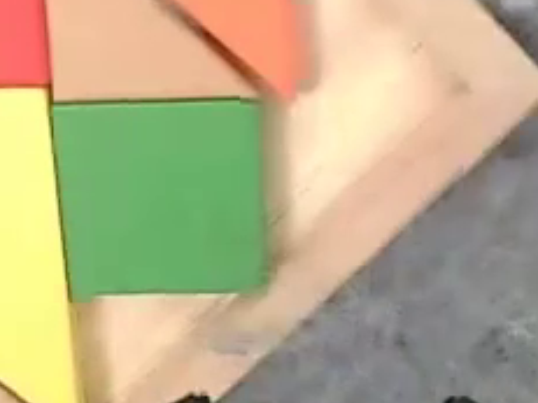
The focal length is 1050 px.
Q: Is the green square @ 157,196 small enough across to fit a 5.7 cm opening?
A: Yes.
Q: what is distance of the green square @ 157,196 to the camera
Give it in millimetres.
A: 184 mm.
